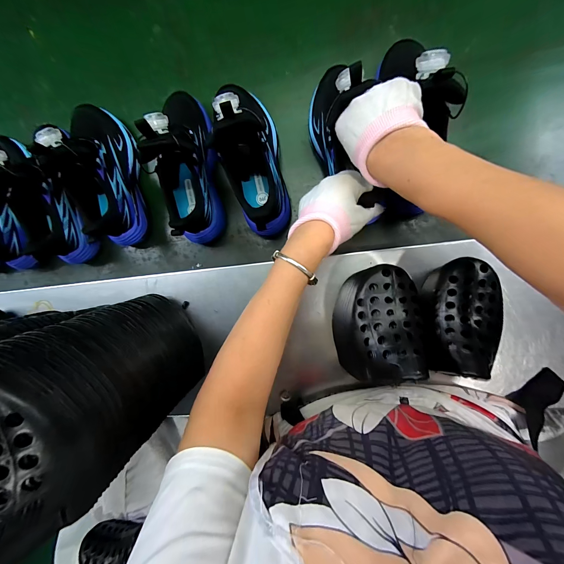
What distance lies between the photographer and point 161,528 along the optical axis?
17.7 cm

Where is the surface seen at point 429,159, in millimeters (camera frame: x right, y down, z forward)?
(126, -104, 232)

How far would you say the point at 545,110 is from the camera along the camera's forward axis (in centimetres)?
37.6

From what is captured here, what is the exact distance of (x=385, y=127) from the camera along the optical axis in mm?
258

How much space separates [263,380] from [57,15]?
70.8 centimetres

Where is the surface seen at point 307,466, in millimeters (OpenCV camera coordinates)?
(19, 134, 191)

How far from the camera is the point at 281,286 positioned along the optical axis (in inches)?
11.28

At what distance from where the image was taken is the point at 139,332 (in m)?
0.323

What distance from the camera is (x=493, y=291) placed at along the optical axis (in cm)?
28.3

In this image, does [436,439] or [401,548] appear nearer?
[401,548]

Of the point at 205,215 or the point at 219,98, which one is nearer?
the point at 219,98

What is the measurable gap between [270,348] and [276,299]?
0.052 meters

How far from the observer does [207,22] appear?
0.446 metres

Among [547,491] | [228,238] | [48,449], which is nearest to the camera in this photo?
[547,491]

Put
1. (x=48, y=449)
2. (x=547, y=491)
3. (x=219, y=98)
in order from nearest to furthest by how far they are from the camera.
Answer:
(x=547, y=491)
(x=48, y=449)
(x=219, y=98)

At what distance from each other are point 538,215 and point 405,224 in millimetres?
223

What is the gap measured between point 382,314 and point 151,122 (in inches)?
13.53

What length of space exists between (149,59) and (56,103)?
0.608 feet

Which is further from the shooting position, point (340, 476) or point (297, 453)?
point (297, 453)

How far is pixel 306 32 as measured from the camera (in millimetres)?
420

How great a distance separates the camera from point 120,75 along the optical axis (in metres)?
0.467

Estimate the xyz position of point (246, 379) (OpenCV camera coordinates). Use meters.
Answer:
(-0.035, 0.098, 0.266)

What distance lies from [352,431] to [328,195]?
0.248 meters
